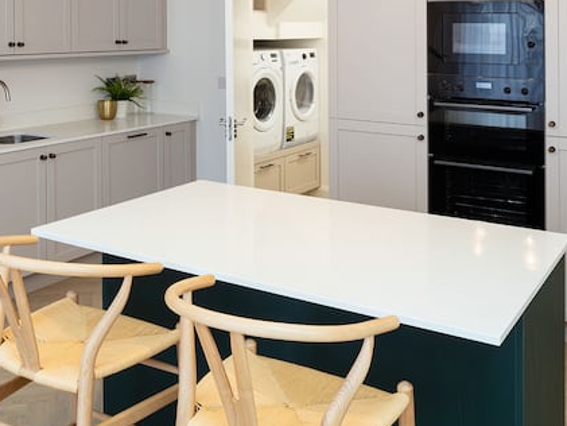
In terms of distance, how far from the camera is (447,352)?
205cm

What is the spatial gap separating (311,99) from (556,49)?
3.32 metres

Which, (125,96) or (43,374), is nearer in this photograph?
(43,374)

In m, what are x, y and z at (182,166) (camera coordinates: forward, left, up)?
(5.46, 0.71, 0.33)

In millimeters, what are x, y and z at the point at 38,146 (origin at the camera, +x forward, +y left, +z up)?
(4365, 1390, 379)

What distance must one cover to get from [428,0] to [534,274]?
233 cm

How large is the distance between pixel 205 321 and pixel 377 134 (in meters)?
2.83

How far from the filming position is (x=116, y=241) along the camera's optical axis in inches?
91.7

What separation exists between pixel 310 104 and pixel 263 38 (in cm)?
89

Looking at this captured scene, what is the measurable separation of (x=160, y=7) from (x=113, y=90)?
68 cm

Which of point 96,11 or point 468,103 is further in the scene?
point 96,11

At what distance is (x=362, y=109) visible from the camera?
4261 millimetres

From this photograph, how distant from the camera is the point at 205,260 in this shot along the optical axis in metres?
2.14

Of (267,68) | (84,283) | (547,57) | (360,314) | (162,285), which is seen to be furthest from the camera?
(267,68)

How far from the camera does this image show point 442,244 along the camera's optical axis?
2310 mm

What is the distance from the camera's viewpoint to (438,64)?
13.2 feet

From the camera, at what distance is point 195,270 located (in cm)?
208

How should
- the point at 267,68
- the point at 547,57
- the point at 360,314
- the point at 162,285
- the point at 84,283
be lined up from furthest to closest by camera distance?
the point at 267,68, the point at 84,283, the point at 547,57, the point at 162,285, the point at 360,314

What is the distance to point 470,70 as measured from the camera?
12.9 feet

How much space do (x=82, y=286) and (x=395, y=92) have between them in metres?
2.17

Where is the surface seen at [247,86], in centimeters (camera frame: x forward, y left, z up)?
(512, 24, 84)

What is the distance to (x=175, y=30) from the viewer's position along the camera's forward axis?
5488 millimetres

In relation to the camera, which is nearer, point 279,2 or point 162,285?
point 162,285
